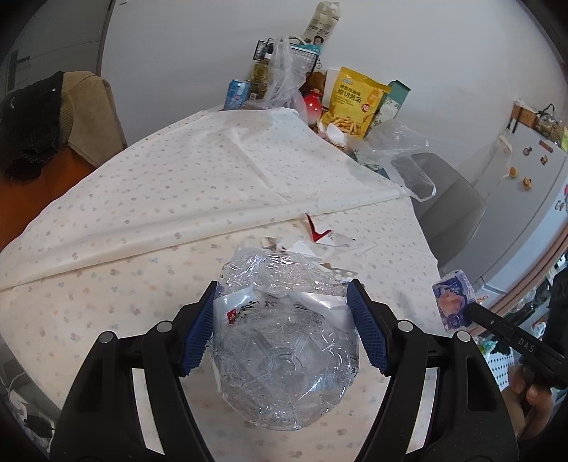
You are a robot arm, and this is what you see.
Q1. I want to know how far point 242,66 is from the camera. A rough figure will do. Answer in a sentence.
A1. The depth is 84cm.

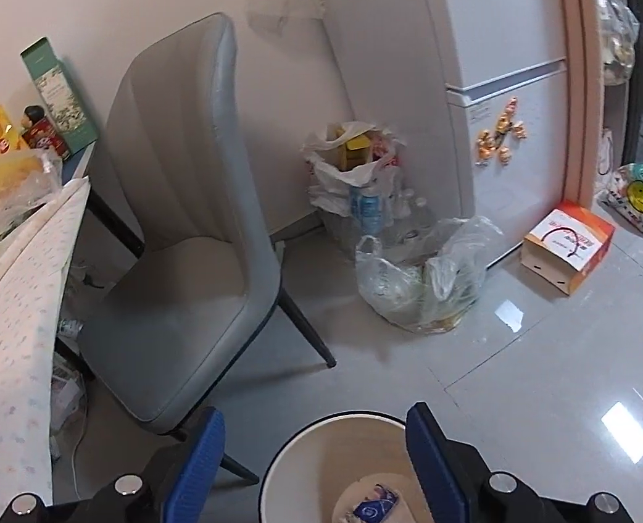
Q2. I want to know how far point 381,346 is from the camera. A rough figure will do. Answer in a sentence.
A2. The depth is 101cm.

